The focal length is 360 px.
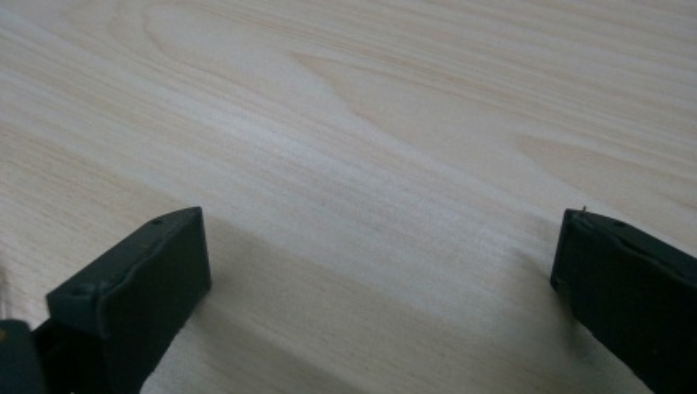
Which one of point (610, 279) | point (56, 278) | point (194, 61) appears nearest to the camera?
point (610, 279)

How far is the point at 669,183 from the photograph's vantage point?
112mm

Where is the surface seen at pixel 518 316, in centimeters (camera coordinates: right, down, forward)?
(4.5, 3.1, 9.4)

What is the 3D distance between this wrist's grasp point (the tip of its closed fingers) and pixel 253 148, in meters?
0.046

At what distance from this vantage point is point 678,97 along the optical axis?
12.9 cm

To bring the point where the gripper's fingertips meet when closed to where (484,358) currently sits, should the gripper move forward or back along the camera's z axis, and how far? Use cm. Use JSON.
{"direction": "back", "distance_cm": 2.4}

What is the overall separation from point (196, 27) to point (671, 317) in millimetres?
170

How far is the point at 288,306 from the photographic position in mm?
95

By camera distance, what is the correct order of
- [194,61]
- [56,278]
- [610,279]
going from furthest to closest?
1. [194,61]
2. [56,278]
3. [610,279]

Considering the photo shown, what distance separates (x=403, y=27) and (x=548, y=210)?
0.299 feet

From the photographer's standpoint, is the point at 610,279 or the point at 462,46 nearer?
the point at 610,279

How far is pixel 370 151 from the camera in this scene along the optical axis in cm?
11.7

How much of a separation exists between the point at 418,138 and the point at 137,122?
3.80 inches

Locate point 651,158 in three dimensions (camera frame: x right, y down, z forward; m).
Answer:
(0.100, -0.013, 0.117)

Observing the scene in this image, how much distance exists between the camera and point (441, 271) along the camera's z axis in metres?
0.099

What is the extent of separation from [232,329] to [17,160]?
9.4cm

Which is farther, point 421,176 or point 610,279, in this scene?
point 421,176

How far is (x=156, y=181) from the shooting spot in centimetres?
11.2

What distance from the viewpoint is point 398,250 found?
0.102 metres

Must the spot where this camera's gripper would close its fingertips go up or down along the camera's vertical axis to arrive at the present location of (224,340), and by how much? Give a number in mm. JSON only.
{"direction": "down", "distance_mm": 30}

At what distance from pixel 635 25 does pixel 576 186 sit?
0.293 ft

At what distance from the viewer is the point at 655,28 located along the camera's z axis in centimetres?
14.6

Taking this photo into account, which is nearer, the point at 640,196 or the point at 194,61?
the point at 640,196

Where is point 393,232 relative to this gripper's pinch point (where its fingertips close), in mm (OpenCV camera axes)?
(5, 4, -8)

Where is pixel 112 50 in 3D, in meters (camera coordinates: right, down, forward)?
(-0.092, -0.058, 0.139)

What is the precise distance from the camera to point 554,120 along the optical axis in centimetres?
12.4

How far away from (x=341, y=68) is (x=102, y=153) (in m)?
0.087
